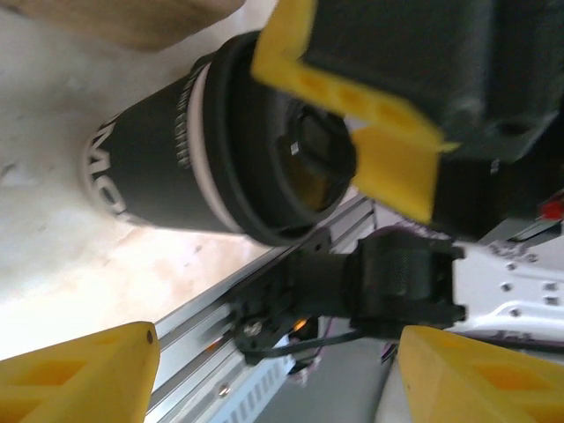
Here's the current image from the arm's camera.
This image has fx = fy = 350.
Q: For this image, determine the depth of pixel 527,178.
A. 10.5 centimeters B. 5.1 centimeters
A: A
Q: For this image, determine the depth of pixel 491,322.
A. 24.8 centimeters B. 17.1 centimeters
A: A
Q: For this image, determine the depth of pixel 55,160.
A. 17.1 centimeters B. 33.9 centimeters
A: A
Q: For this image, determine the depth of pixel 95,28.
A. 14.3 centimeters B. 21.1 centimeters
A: A
